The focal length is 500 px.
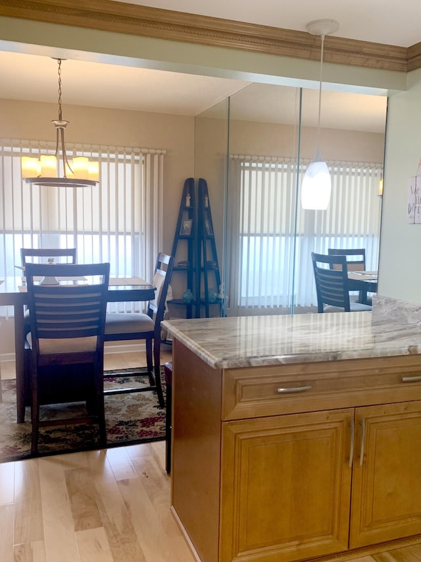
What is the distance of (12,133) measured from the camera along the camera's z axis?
4.56 m

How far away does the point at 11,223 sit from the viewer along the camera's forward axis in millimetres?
4641

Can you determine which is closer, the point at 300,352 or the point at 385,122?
the point at 300,352

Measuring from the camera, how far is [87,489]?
2482mm

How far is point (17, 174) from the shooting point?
15.1ft

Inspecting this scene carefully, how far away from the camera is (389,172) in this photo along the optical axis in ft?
8.57

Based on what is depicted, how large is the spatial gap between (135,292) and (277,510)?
2020 mm

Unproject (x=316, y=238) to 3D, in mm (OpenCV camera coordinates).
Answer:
(716, -290, 3365)

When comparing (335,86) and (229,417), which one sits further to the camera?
(335,86)

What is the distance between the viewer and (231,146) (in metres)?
4.30

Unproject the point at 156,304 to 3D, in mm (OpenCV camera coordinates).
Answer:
(-419, 180, 3873)

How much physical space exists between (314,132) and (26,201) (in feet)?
9.11

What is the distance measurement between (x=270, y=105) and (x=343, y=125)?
73cm

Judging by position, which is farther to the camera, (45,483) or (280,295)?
(280,295)

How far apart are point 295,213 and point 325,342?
66.1 inches

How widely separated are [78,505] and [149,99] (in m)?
3.44

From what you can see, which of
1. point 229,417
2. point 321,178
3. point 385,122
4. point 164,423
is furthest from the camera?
point 164,423

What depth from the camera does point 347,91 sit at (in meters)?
2.53

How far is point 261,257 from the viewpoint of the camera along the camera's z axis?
12.8 ft

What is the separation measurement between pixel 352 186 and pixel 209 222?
2061 millimetres

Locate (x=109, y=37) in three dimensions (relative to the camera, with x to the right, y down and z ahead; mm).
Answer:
(-414, -995, 2033)

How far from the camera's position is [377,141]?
9.21 ft

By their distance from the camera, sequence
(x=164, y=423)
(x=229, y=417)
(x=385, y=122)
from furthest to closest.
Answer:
(x=164, y=423) > (x=385, y=122) > (x=229, y=417)
